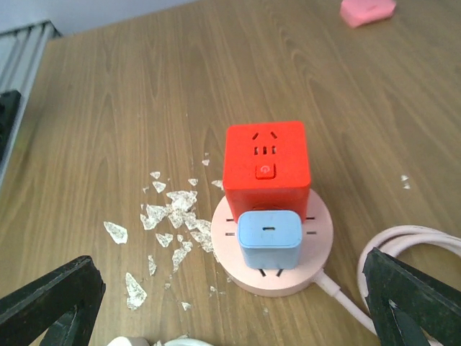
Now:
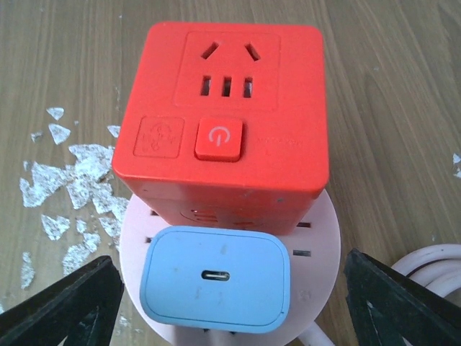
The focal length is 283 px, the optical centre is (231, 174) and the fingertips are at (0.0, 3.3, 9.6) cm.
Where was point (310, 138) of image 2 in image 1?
[301, 166]
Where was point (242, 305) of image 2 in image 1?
[281, 238]
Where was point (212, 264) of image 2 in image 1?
[267, 224]
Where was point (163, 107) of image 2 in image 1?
[239, 161]
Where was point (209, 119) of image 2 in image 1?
[260, 163]
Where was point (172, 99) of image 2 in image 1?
[242, 157]
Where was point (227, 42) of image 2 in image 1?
[262, 131]
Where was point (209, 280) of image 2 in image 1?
[266, 230]
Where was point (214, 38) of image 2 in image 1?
[256, 130]
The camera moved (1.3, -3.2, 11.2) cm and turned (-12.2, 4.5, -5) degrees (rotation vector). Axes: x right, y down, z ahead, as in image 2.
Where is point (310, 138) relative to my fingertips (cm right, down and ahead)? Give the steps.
In image 1: (301, 166)
Lens distortion: small
Without the rotation = (301, 166) rotated by (12.2, -4.5, 5) degrees = (282, 110)
Shift in x = 282 − 310 = -28 px
Pixels from centre = 282 − 231 = 51 px
Depth = (focal length × move right − pixels from centre × move ahead) / shift = (283 × 1.3 − 51 × 11.2) / (-28) = (367.9 − 571.2) / (-28) = -203.3 / (-28) = 7.3 cm
Right of the camera = (x − centre x) × depth / focal length = (310 − 231) × 7.3 / 283 = 2.0 cm
Down from the camera = (y − centre y) × depth / focal length = (138 − 174) × 7.3 / 283 = -0.9 cm
Offset = (right, down, depth) − fingertips = (2.0, -0.9, 7.3) − (0.0, 3.3, 9.6) = (2.0, -4.2, -2.3) cm
If I closed now, would that point be between the fingertips? no
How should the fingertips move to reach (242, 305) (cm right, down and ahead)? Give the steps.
In image 1: (281, 238)
Lens distortion: small
Without the rotation = (281, 238) rotated by (12.2, -4.5, 5) degrees = (254, 179)
Shift in y = 179 − 305 = -126 px
Pixels from centre = 179 − 174 = 5 px
Depth = (focal length × move down − pixels from centre × move ahead) / shift = (283 × (-3.2) − 5 × 11.2) / (-126) = (-905.6 − 56) / (-126) = -961.6 / (-126) = 7.6 cm
Right of the camera = (x − centre x) × depth / focal length = (242 − 231) × 7.6 / 283 = 0.3 cm
Down from the camera = (y − centre y) × depth / focal length = (305 − 174) × 7.6 / 283 = 3.5 cm
Offset = (right, down, depth) − fingertips = (0.3, 3.5, 7.6) − (0.0, 3.3, 9.6) = (0.3, 0.2, -2.0) cm
If I closed now, would that point be between the fingertips? yes
